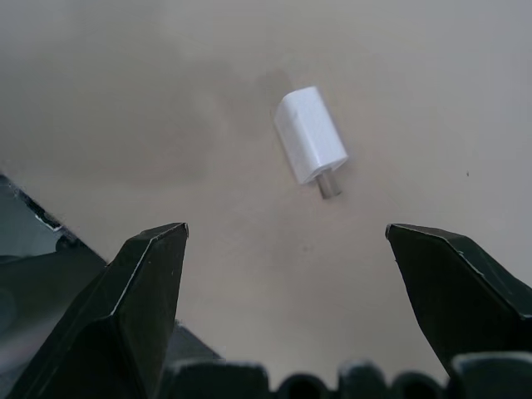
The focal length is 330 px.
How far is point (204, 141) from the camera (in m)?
0.20
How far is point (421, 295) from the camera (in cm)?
8.4
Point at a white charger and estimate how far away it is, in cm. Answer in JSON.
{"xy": [314, 149], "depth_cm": 17.7}
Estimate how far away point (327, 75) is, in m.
0.23
